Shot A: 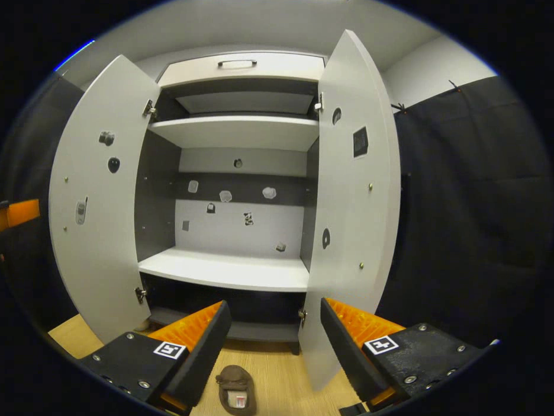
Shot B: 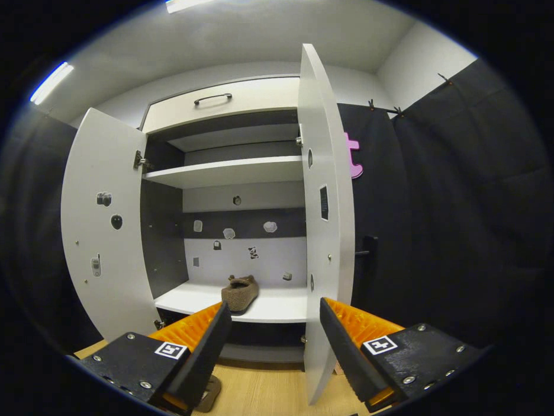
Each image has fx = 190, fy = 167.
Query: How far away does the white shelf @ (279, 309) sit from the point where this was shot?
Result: 0.471m
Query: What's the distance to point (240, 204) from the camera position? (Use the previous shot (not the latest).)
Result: 0.694m
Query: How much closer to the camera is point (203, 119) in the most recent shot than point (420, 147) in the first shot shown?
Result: 0.376m
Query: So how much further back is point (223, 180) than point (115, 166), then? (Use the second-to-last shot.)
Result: 0.391m
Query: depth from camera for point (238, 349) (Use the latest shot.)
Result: 0.447m
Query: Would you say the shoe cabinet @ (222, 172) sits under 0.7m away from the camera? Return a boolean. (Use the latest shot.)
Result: true
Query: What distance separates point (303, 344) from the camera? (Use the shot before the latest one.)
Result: 0.353m
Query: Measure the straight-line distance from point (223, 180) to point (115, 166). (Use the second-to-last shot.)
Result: 0.422m
